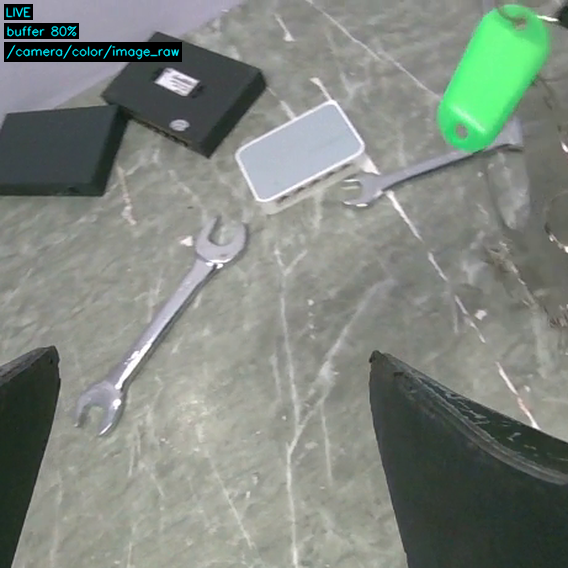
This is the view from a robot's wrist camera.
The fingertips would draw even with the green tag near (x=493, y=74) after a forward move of 7 centimeters.
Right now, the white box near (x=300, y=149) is 36 centimeters from the gripper tips.
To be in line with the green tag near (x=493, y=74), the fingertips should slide 8 centimeters right.
